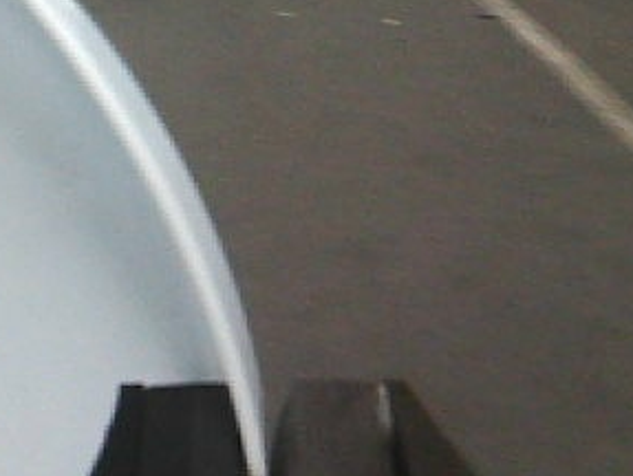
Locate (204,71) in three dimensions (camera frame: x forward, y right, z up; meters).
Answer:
(0.964, -0.100, 0.149)

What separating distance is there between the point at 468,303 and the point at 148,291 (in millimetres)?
519

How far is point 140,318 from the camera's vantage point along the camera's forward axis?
13.5 centimetres

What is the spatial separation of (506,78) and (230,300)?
2.801 ft

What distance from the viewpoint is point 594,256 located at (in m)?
0.689

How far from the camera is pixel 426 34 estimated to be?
104.5 cm

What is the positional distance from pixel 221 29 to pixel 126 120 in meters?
0.967

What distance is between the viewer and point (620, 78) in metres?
0.950

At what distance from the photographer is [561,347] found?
0.602m

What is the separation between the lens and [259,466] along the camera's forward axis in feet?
0.332

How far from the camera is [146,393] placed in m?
0.110

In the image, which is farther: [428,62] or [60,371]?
[428,62]

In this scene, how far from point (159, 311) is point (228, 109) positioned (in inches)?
30.31

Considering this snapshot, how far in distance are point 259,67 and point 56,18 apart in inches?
33.88

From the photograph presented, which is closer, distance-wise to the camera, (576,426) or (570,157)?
(576,426)

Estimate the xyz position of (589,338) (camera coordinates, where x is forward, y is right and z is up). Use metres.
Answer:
(0.613, 0.148, -0.054)

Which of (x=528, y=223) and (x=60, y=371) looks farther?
(x=528, y=223)

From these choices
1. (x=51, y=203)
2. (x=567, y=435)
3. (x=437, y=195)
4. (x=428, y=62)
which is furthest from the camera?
(x=428, y=62)

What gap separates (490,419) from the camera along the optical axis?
0.546m

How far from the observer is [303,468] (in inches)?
3.96

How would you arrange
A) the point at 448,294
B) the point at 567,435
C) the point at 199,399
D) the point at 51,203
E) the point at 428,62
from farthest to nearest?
the point at 428,62, the point at 448,294, the point at 567,435, the point at 51,203, the point at 199,399

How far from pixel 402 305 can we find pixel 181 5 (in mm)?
611

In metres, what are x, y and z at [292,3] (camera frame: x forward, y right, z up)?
(1.152, -0.026, 0.251)
